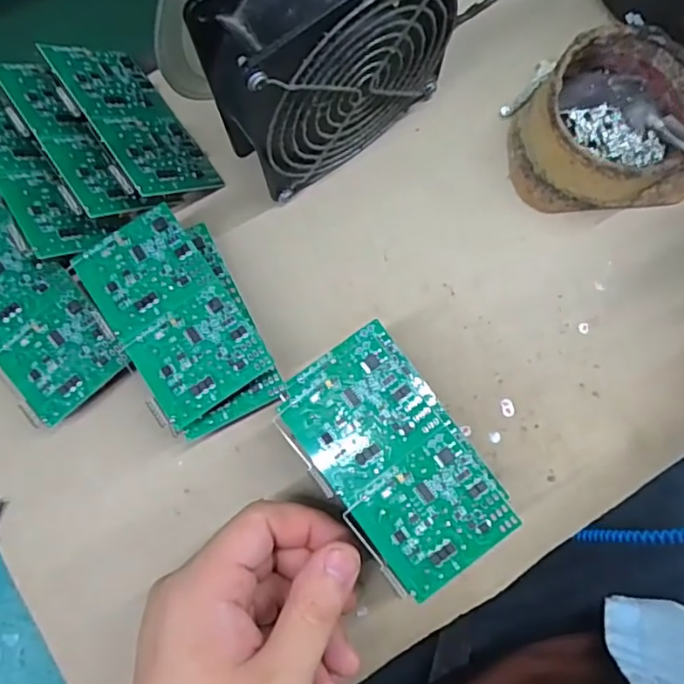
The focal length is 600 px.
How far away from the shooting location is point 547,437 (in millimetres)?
315

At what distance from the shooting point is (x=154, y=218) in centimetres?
30.5

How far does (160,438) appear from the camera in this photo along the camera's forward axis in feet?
1.04

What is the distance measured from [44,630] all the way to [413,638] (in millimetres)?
186

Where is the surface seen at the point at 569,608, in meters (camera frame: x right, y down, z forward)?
(0.169, 0.198, 0.448)

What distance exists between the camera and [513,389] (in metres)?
0.32

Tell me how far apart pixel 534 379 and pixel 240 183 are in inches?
7.66

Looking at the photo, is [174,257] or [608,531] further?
[608,531]

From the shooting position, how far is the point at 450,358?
32.3 centimetres

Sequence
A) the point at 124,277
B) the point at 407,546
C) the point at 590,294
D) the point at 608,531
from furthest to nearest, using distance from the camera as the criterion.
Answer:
the point at 608,531 > the point at 590,294 > the point at 124,277 > the point at 407,546

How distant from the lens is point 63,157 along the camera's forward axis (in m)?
0.30

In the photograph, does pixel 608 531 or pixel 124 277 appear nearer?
pixel 124 277

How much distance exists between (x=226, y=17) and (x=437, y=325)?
178mm

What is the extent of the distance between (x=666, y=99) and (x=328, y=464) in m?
0.28

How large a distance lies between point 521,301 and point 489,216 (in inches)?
2.04

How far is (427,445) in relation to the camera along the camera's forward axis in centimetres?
26.3

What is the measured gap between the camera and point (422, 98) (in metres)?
0.35

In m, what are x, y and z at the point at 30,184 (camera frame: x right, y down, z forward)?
(-0.160, -0.081, 0.308)

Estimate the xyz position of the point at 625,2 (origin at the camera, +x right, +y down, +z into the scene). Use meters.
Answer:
(0.162, -0.193, 0.343)

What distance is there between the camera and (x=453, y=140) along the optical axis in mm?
349

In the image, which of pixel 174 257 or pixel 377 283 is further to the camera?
pixel 377 283

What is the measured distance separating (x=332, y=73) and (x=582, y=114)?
0.531ft

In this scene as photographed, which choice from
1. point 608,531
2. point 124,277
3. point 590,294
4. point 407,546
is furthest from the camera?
point 608,531
